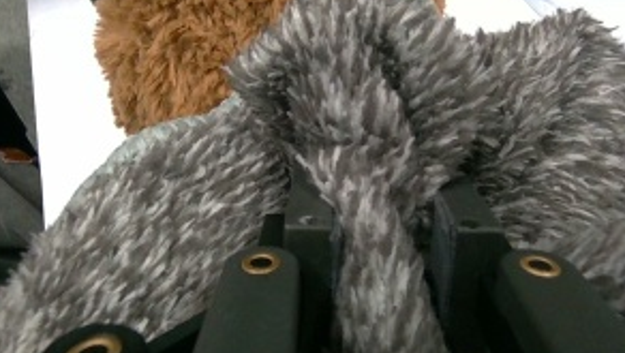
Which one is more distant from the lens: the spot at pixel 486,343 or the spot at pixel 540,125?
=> The spot at pixel 540,125.
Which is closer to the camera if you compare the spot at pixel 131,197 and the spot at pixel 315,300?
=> The spot at pixel 315,300.
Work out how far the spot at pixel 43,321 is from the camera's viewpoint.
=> 0.087m.
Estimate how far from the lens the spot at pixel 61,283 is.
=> 0.091m.
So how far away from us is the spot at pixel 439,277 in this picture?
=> 0.082m.
